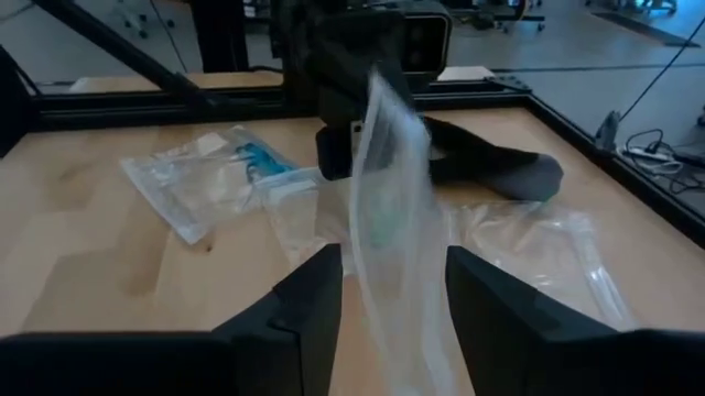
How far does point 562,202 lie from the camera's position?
40.2 cm

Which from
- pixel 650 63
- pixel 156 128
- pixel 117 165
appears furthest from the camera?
pixel 650 63

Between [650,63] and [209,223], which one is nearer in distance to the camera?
[209,223]

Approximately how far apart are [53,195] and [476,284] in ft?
1.44

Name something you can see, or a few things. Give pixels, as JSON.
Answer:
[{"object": "clear bag", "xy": [398, 224]}]

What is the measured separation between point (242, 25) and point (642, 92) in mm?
2902

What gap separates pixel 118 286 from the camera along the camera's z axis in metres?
0.28

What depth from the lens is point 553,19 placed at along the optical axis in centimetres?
405.8

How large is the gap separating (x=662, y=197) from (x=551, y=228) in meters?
0.14

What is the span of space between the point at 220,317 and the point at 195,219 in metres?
0.12

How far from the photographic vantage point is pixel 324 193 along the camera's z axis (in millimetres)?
388

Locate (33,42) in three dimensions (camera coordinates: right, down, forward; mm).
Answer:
(-2383, -1165, 2627)

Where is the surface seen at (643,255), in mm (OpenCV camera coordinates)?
(282, 55, 346)

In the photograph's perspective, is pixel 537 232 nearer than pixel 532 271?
No

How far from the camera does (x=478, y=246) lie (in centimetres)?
34.1

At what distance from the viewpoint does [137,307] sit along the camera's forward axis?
0.27 metres

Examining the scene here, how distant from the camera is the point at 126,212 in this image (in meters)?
0.35

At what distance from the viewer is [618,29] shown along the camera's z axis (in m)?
3.85
